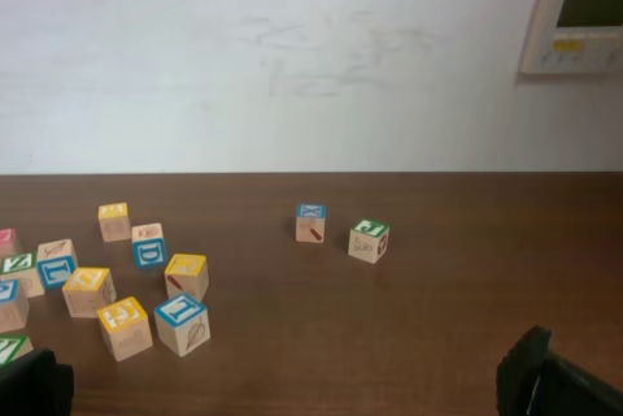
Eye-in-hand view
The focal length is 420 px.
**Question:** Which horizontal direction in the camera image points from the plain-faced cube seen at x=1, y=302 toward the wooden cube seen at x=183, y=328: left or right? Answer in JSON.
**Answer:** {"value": "right"}

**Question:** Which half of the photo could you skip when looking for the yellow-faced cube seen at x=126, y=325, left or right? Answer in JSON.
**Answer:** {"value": "right"}

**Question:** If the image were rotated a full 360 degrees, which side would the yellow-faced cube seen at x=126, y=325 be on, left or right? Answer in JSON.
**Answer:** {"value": "left"}

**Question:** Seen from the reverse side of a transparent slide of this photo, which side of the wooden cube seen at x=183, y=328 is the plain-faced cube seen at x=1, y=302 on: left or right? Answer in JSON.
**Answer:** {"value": "right"}

